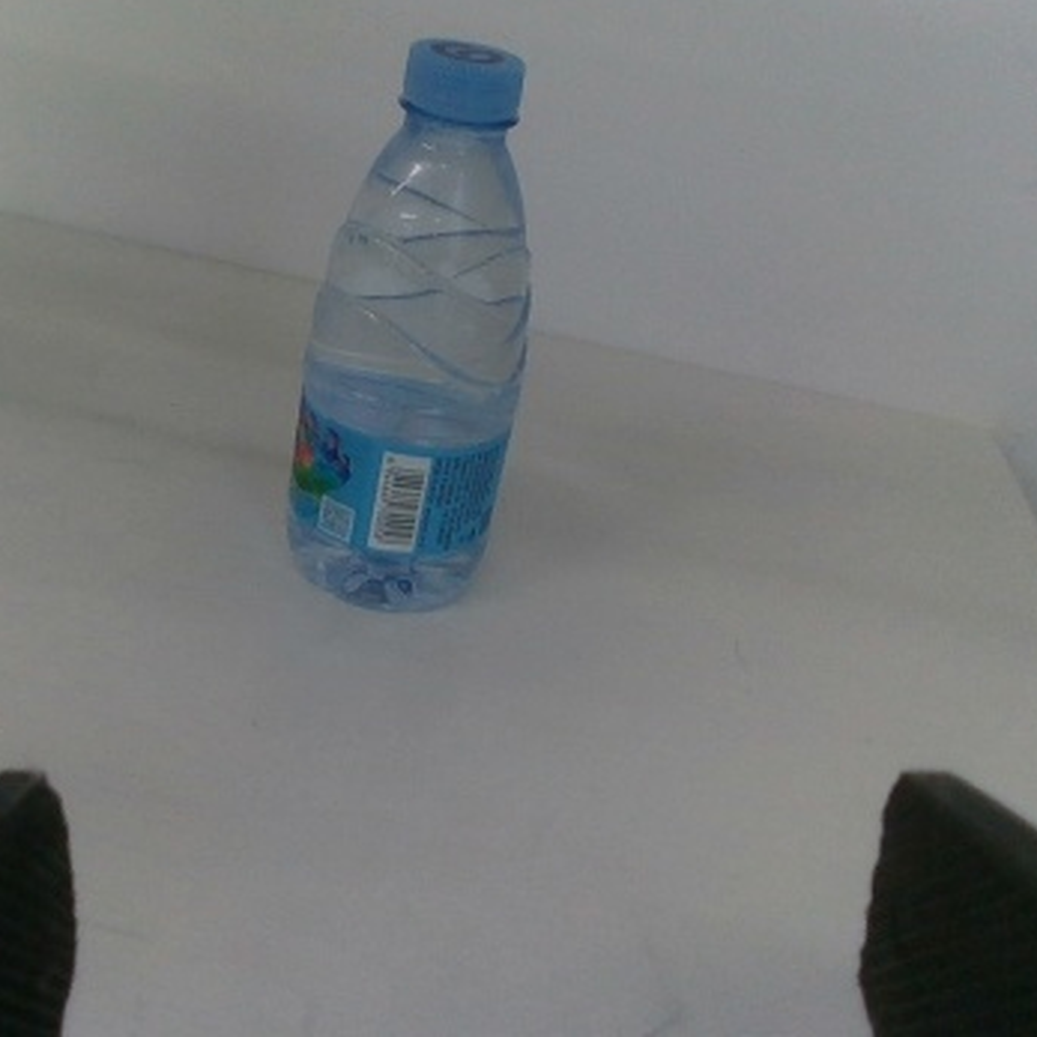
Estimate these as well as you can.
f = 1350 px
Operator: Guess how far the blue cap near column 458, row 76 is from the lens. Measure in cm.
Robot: 35.1 centimetres
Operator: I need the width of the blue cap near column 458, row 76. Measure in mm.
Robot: 30 millimetres
